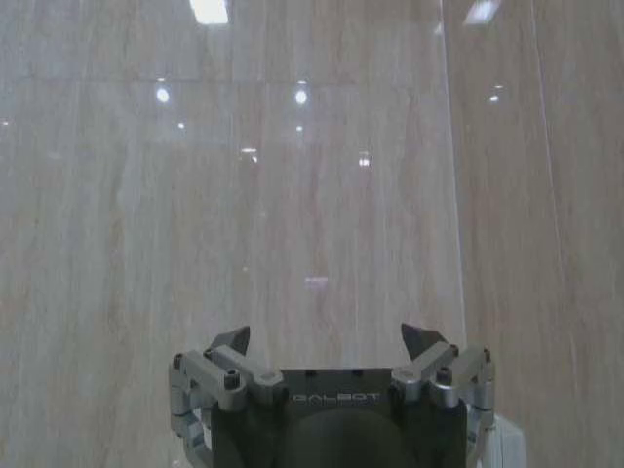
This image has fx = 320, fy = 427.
### Please report the distance between the lens and pixel 370,173. I need it in cm. Reply in plain English.
Close to 66.9 centimetres.

### Could you estimate how far pixel 232,148 is from the camera in cm? Reply in plain English.
I'd say 65.7 centimetres.

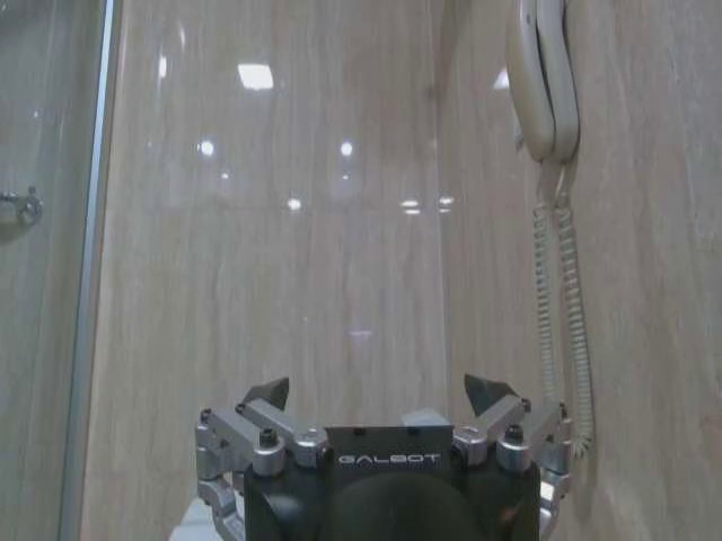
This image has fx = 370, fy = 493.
### Please report the distance between the lens and pixel 317,274. I need it in cm. Reply in plain English.
Close to 114.0 centimetres.

### Could you estimate how far pixel 495,193 is from the camera in cm? Reply in plain English.
I'd say 77.6 centimetres.

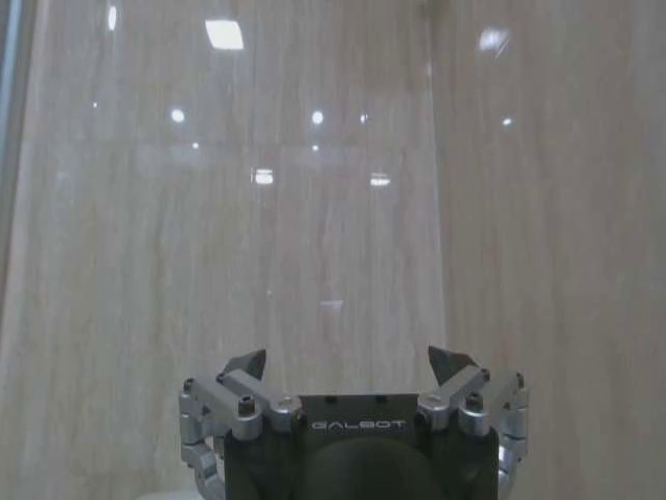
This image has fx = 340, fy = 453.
### Please report the distance between the lens and pixel 336,21. I need it in cm. Reply in plain English.
Close to 94.2 centimetres.

### Could you estimate how far pixel 96,134 is from the camera in cm? Reply in plain English.
I'd say 86.0 centimetres.

